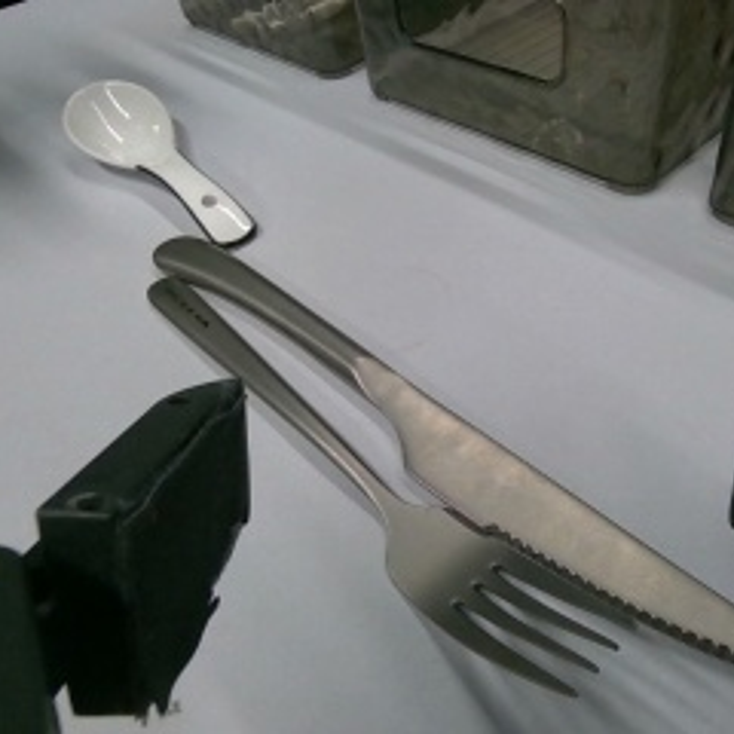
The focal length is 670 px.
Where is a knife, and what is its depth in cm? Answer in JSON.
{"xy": [509, 496], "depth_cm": 15.8}
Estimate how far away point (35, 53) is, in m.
0.41
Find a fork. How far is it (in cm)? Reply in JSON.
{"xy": [454, 567], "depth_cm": 14.7}
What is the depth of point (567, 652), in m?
0.13
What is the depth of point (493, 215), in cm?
23.5
